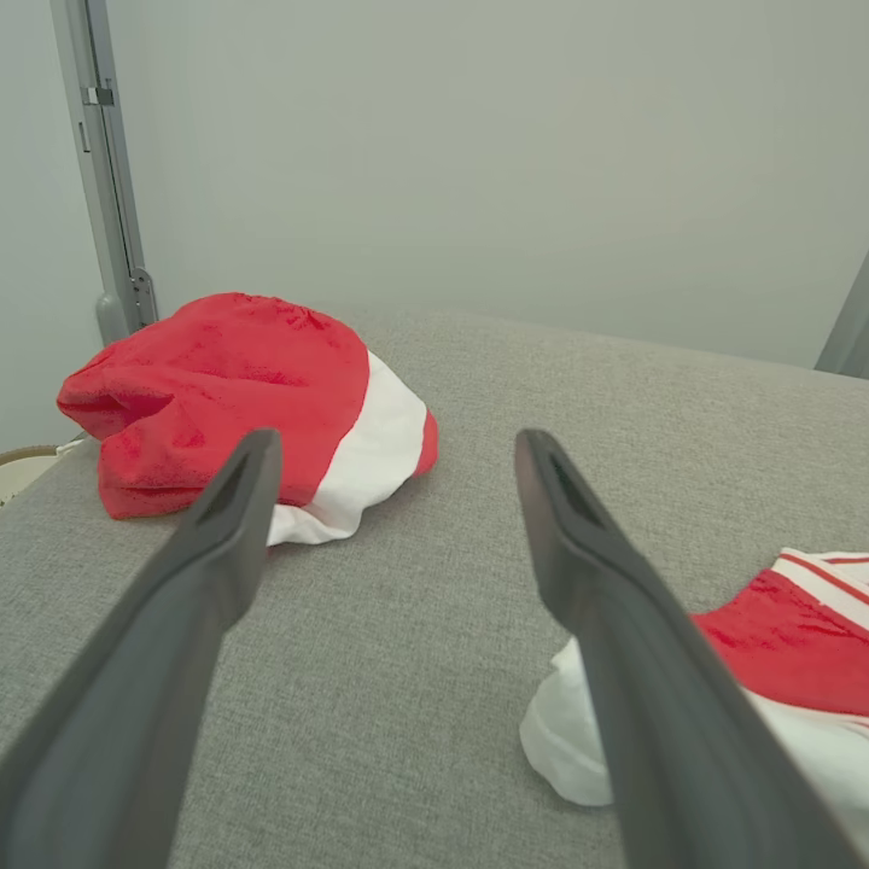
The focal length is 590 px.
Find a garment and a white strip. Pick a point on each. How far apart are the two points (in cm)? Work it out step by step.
Garment: pixel (251, 363), depth ≈ 34.3 cm
White strip: pixel (374, 460), depth ≈ 27.2 cm
Offset across the image ≈ 8.8 cm
Depth offset = 34.3 - 27.2 = 7.1 cm
Distance = √(offset across the image² + depth offset²) = √(8.8² + 7.1²) = 11.3 cm
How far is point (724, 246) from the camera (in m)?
0.682
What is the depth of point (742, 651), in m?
0.218
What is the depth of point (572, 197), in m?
0.702
